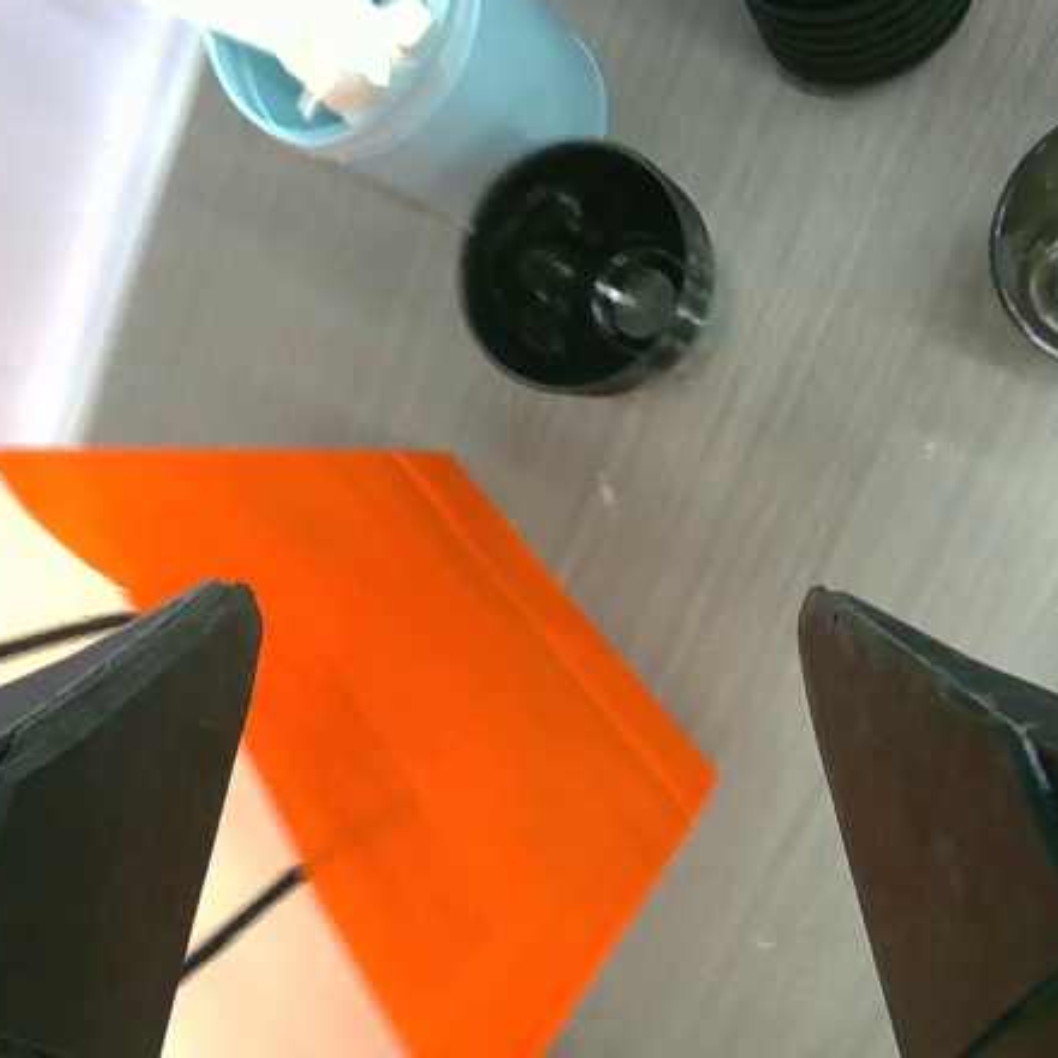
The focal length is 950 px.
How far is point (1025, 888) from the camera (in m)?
0.081
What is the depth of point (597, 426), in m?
0.459
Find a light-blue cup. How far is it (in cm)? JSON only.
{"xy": [414, 73], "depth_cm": 31.8}
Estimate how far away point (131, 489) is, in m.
0.271
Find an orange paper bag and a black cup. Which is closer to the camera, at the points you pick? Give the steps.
Orange paper bag: pixel (381, 674), depth ≈ 28.8 cm
Black cup: pixel (587, 265), depth ≈ 40.1 cm
Compare the depths: 28.8 < 40.1
Closer: orange paper bag
